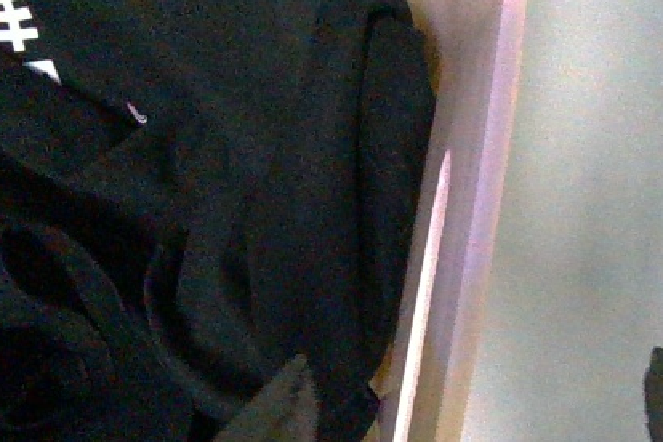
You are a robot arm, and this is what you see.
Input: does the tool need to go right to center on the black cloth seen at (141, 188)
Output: No
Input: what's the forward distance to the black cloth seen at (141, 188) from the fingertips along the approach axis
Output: Around 134 millimetres
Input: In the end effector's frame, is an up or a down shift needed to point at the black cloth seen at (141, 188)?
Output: Down
